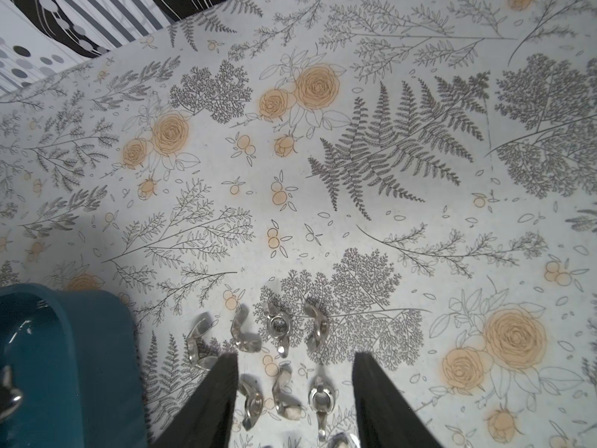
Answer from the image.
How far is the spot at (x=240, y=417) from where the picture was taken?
Around 202 millimeters
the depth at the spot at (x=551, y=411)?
Around 169 millimeters
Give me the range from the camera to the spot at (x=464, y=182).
Around 194 millimeters
